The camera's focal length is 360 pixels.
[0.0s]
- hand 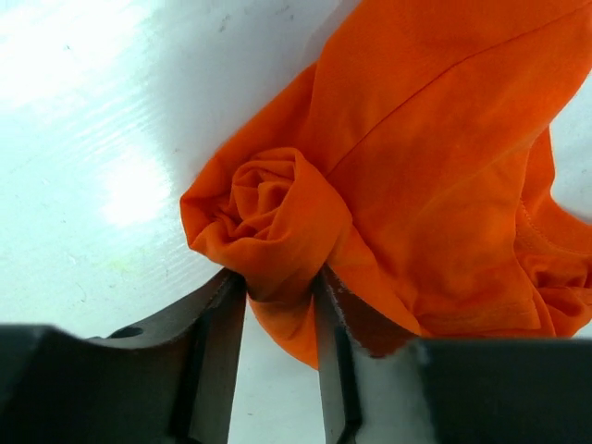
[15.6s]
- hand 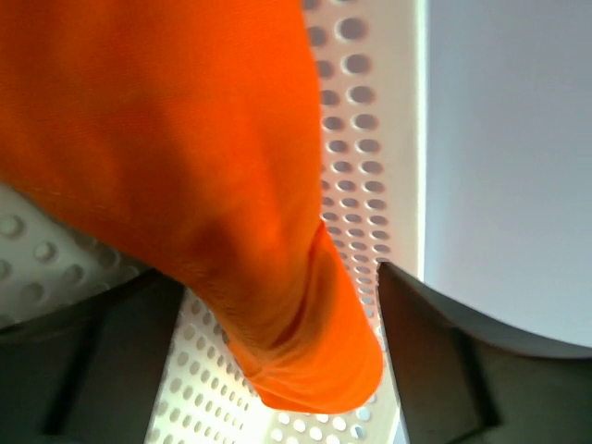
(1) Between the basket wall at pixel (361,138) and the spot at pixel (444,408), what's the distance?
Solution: 10.4 cm
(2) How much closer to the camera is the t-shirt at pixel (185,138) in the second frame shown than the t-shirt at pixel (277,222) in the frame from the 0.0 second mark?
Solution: 3.8 cm
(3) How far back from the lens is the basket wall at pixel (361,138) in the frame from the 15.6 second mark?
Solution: 15.0 cm
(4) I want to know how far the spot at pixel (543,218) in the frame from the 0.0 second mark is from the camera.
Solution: 20.3 cm
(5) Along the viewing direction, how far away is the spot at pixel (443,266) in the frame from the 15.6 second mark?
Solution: 22.3 cm
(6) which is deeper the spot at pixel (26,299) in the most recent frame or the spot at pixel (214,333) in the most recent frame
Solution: the spot at pixel (214,333) in the most recent frame
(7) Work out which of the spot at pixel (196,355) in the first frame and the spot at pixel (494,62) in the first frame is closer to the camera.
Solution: the spot at pixel (196,355) in the first frame
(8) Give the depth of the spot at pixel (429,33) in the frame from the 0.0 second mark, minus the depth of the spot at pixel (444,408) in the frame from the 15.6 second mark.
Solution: 4.9 cm
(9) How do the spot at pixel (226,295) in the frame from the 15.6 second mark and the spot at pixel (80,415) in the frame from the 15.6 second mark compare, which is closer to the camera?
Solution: the spot at pixel (80,415) in the frame from the 15.6 second mark
